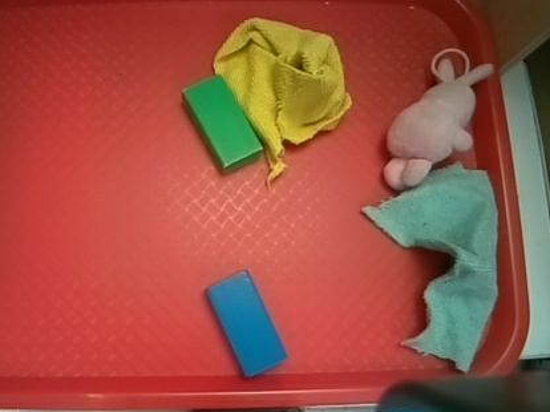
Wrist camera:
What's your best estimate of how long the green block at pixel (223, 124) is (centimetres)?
6.3 centimetres.
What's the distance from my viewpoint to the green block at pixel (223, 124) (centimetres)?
29.1 centimetres.
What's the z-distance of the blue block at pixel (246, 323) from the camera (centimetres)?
27.7 centimetres.
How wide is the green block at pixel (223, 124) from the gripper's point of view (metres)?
0.031 metres.
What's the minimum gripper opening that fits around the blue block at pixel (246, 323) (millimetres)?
30 millimetres.
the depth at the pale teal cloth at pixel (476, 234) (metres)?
0.273 metres.
